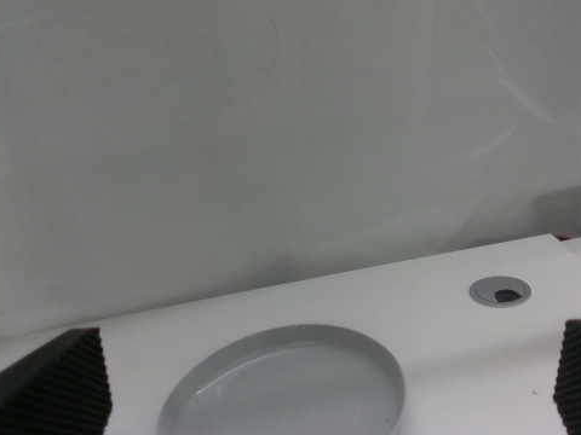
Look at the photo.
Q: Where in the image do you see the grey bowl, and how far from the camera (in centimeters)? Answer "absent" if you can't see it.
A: (285, 381), 45.6 cm
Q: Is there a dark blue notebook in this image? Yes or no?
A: no
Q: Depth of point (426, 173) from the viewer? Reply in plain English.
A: Around 62.3 cm.
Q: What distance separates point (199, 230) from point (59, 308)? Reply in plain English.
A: ~17.8 cm
